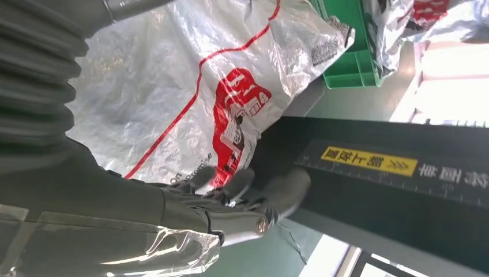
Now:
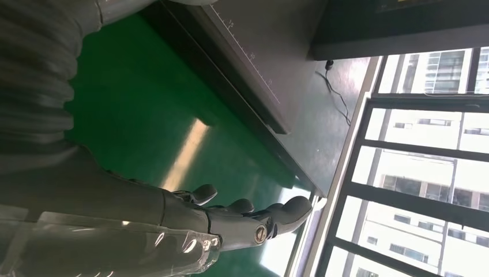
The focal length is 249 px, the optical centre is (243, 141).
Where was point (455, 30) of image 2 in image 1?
[355, 228]
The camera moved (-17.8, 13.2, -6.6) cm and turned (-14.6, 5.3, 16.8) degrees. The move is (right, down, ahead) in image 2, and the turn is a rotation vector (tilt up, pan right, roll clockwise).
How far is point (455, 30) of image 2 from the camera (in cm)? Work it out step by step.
In image 1: (355, 228)
Lens distortion: small
Corrected for the turn = (355, 228) rotated by (14.6, -5.3, -16.8) degrees = (335, 131)
Shift in x = 335 − 455 = -120 px
Pixels from centre = 335 − 243 = 92 px
Depth = (focal length × move right − pixels from centre × move ahead) / shift = (249 × (-17.8) − 92 × (-6.6)) / (-120) = (-4432.2 − (-607.2)) / (-120) = -3825 / (-120) = 31.9 cm
